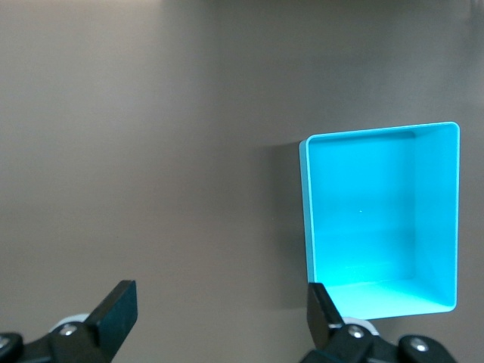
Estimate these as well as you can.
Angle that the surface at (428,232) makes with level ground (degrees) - 86°
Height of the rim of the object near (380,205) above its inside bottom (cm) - 9.6 centimeters
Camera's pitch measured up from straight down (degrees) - 8°
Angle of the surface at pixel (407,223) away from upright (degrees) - 90°
